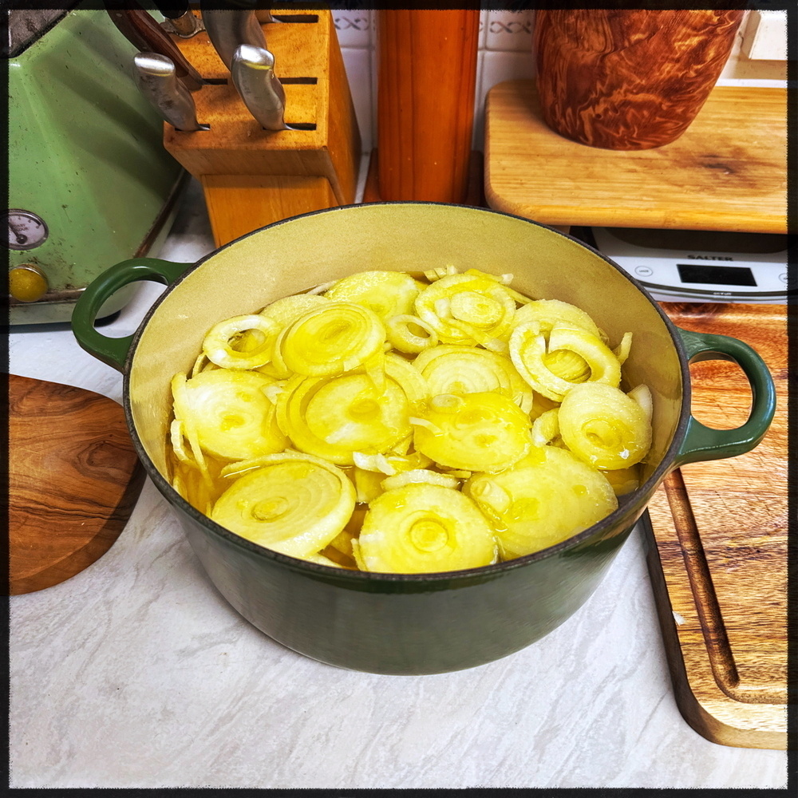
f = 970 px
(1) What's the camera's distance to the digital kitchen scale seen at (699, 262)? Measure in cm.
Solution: Around 63 centimetres.
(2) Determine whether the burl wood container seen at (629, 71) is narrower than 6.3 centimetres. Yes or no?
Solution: No.
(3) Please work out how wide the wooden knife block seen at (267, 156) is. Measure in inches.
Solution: Around 4 inches.
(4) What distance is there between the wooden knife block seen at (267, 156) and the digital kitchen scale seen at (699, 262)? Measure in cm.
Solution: Around 28 centimetres.
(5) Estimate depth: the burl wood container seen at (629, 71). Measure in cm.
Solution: Around 56 centimetres.
